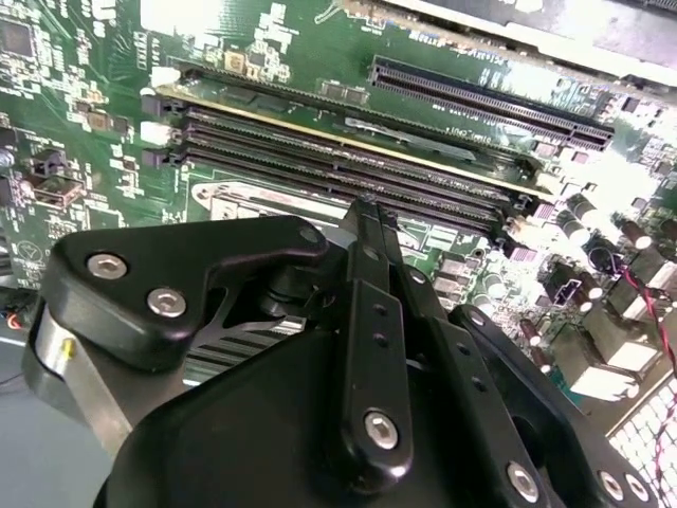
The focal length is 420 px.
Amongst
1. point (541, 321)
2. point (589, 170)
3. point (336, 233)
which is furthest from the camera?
point (541, 321)

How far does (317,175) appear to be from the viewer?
0.574ft

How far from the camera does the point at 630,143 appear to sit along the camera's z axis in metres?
0.159

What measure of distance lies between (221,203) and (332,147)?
0.054m

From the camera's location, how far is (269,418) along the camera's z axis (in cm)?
6.4

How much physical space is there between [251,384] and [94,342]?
0.027 metres

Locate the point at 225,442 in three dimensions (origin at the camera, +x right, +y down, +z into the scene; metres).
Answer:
(-0.015, 0.026, 0.058)

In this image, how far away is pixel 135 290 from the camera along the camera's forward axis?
0.229 ft

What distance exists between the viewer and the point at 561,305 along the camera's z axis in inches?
7.44

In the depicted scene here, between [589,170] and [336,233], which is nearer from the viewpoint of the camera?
[336,233]

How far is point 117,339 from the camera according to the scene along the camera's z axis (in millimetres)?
67

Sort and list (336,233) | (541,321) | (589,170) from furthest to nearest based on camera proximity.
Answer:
1. (541,321)
2. (589,170)
3. (336,233)

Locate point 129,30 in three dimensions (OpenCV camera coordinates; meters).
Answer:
(-0.075, -0.080, 0.150)

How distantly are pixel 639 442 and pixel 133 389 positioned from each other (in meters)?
0.209

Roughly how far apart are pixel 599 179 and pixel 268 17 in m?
0.142

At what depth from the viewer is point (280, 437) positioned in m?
0.062

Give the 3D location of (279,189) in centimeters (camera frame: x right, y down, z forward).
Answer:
(-2.4, -2.7, 18.1)

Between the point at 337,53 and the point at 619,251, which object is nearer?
the point at 337,53

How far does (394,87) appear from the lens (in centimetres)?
14.5

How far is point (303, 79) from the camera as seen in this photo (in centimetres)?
15.5

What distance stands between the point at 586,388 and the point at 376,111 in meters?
0.156

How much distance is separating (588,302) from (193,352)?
0.661 ft

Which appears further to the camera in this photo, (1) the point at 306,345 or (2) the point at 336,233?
(2) the point at 336,233
